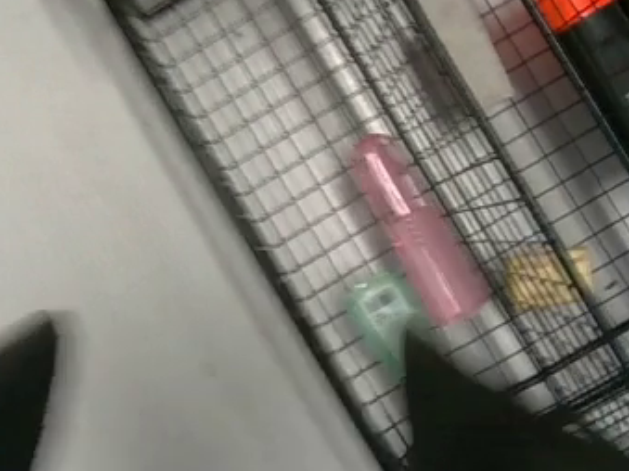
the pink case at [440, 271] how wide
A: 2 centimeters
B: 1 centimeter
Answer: A
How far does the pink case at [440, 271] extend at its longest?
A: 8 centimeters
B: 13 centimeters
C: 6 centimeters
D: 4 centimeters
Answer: A
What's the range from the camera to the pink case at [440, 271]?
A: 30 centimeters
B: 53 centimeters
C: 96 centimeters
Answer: A
